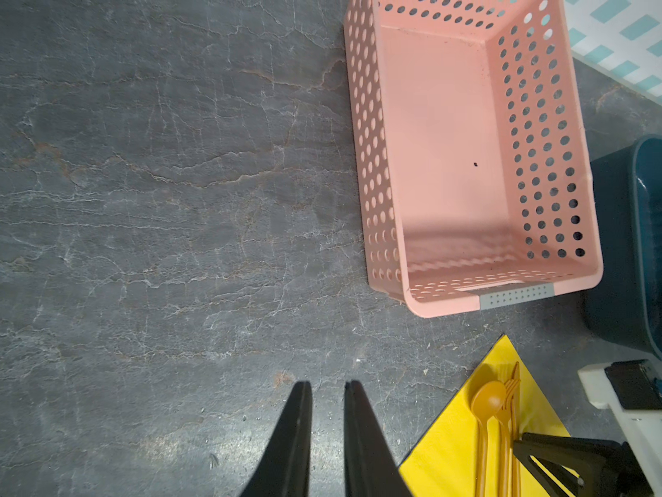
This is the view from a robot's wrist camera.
what is distance of the grey table at [118, 215] to the camera
No need to be exact.
0.22 m or so.

Let me know the depth of the point at [540, 172]. No need to be exact.
Roughly 0.30 m.

Distance of the point at [598, 219] from the lens? No need to be exact.
Estimated at 0.34 m.

